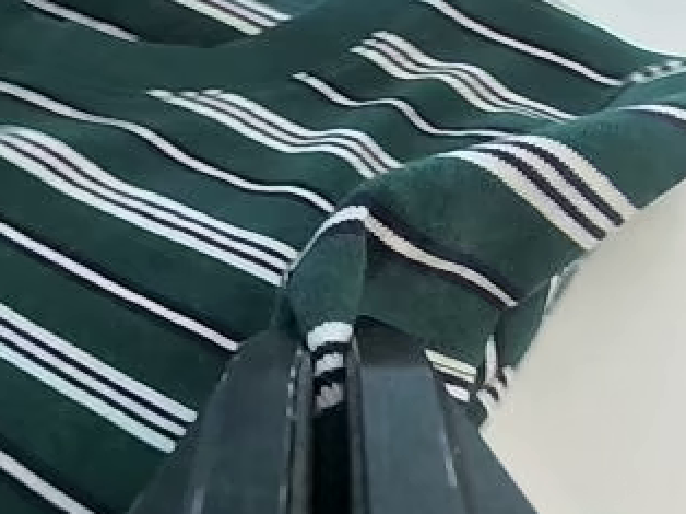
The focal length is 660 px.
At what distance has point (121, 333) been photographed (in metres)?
0.128

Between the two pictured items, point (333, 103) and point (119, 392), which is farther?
point (333, 103)

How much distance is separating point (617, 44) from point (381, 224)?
110 mm

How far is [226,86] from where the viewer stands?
0.604ft

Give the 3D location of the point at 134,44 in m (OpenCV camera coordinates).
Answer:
(-0.060, -0.060, 0.194)

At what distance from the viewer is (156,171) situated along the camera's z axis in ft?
0.527

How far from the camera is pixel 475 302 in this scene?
0.399 feet

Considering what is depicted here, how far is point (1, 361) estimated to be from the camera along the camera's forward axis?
0.125 meters

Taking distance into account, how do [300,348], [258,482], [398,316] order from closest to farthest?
[258,482], [300,348], [398,316]

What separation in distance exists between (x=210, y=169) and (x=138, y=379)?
0.197 ft

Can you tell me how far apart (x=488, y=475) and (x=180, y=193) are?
112 mm

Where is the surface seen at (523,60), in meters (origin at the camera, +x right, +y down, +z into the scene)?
(0.048, -0.052, 0.185)

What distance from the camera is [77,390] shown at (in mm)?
120

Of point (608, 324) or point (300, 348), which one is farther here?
point (608, 324)

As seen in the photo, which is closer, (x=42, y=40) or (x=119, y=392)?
(x=119, y=392)

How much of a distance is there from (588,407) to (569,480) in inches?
0.57

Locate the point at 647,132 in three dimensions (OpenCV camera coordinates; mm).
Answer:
(61, -24, 138)

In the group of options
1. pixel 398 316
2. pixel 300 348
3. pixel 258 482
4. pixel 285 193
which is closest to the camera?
pixel 258 482

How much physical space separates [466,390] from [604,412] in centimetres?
2.8

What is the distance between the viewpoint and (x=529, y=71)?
183 mm

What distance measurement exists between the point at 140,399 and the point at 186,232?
42mm

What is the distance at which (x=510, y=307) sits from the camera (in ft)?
0.411

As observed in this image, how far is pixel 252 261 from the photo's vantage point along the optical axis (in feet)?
0.450
